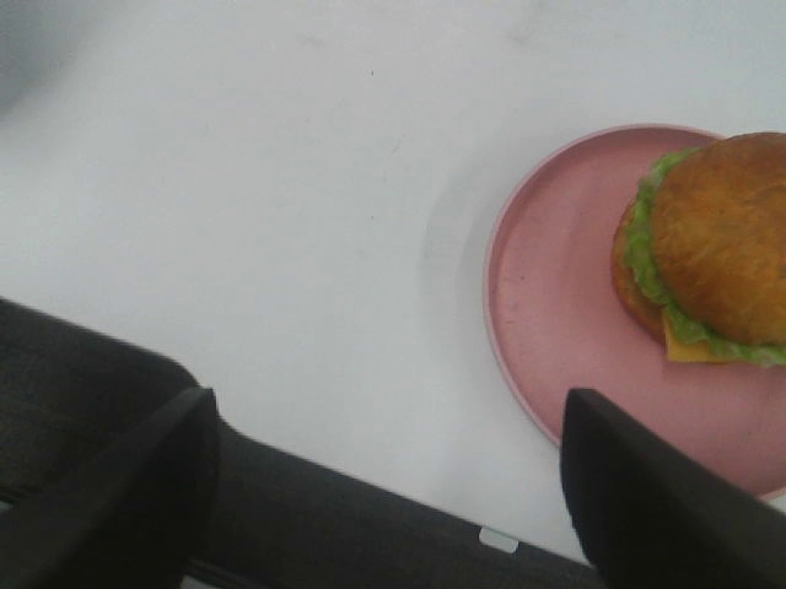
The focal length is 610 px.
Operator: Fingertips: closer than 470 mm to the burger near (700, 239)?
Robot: Yes.
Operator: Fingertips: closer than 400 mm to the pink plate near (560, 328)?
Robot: Yes.
